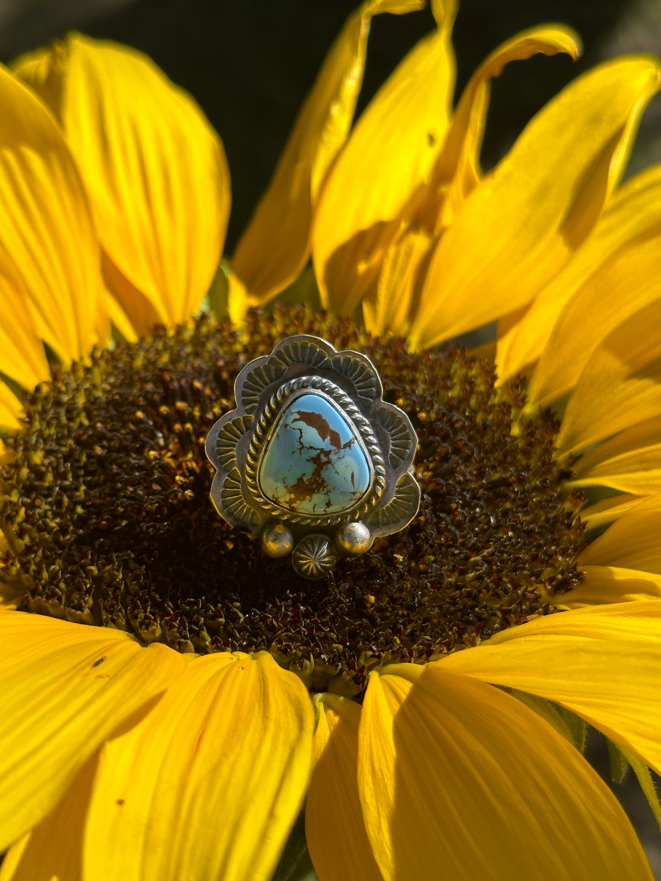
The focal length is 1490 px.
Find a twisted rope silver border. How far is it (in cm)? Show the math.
Pixel: (265, 436)
Edge pixels: (278, 389), (352, 519)
Span in pixels = sqrt((352 - 278)**2 + (519 - 389)**2) = 150 px
Physical span ~ 1.9 cm
Distance from the camera = focal length * physical span / span in pixels = 1490 * 1.9 / 150 = 18.9 cm
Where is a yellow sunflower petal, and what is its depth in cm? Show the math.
Pixel: (146, 172)
Edge pixels: (99, 42), (194, 312)
Span in pixels = sqrt((194 - 99)**2 + (312 - 42)**2) = 286 px
Physical span ~ 4.4 cm
Distance from the camera = focal length * physical span / span in pixels = 1490 * 4.4 / 286 = 22.9 cm
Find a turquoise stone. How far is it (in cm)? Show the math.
Pixel: (314, 460)
Edge pixels: (304, 395), (322, 513)
Span in pixels = sqrt((322 - 304)**2 + (513 - 395)**2) = 119 px
Physical span ~ 1.5 cm
Distance from the camera = focal length * physical span / span in pixels = 1490 * 1.5 / 119 = 18.8 cm
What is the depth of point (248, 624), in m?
0.180
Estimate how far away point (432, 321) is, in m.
0.224
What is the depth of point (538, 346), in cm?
21.6
